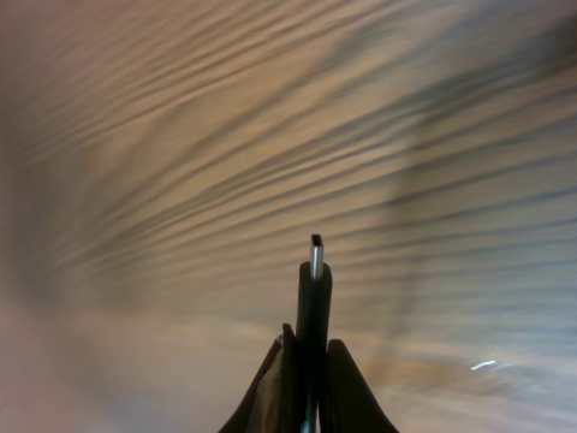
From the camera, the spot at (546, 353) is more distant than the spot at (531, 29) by four centimetres.
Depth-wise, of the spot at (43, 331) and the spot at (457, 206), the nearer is the spot at (457, 206).
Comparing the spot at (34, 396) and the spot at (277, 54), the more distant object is the spot at (34, 396).
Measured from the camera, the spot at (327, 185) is fifteen centimetres away.
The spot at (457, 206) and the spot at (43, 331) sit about forty-eight centimetres from each other.
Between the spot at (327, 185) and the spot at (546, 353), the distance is ten centimetres.
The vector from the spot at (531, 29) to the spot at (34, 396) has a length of eighty centimetres.
